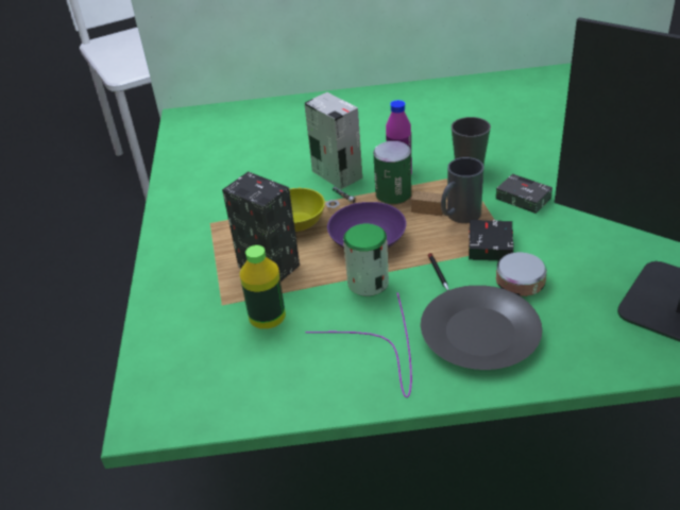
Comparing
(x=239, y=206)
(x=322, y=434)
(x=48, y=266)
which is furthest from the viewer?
(x=48, y=266)

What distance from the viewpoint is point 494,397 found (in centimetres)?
115.4

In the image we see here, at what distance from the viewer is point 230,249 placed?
1.484 meters

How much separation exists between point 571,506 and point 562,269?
0.627 m

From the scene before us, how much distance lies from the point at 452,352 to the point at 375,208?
393 mm

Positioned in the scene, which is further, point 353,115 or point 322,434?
point 353,115

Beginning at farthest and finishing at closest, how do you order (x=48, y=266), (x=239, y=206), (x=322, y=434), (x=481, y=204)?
1. (x=48, y=266)
2. (x=481, y=204)
3. (x=239, y=206)
4. (x=322, y=434)

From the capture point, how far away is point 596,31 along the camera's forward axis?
109.8 centimetres

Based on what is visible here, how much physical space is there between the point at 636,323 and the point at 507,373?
0.781 feet

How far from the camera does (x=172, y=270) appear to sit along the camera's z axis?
1.447m

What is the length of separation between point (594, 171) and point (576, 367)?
1.023 ft

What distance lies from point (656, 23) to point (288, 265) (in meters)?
1.203

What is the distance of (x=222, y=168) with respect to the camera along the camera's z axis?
1.714 metres

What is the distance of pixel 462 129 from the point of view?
1599mm

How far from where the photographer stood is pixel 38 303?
2.356m

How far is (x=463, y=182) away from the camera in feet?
4.694

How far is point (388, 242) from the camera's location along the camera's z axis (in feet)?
4.766

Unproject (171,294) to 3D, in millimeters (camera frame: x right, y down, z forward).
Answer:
(-305, 72, 1393)

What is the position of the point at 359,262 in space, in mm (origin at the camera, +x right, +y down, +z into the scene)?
(33, 13, 1298)

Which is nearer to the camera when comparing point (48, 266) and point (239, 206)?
point (239, 206)

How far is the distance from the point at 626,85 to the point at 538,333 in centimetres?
40.0

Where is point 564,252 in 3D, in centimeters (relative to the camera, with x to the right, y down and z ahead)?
(41.0, -0.5, 140.2)
